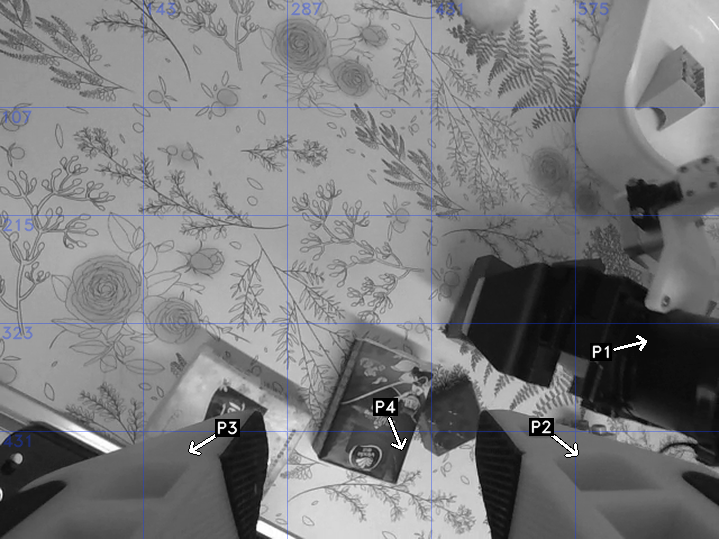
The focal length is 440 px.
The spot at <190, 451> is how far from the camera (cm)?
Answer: 7.2 cm
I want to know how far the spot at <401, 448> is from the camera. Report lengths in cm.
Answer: 26.4 cm
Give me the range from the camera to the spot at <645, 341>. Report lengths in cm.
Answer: 19.8 cm
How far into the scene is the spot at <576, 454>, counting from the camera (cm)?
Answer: 6.9 cm
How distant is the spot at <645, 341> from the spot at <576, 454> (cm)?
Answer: 16.0 cm
